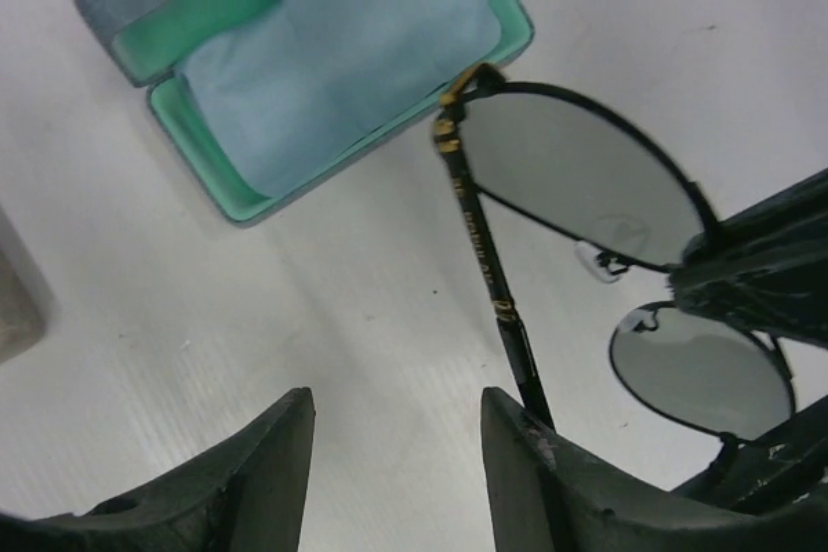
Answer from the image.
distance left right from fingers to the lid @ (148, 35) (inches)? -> 3 left
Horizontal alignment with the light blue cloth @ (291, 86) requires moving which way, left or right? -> left
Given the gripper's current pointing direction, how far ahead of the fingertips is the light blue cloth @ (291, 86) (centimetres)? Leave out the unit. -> 14
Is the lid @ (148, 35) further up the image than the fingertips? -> yes
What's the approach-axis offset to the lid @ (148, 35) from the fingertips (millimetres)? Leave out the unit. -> 96
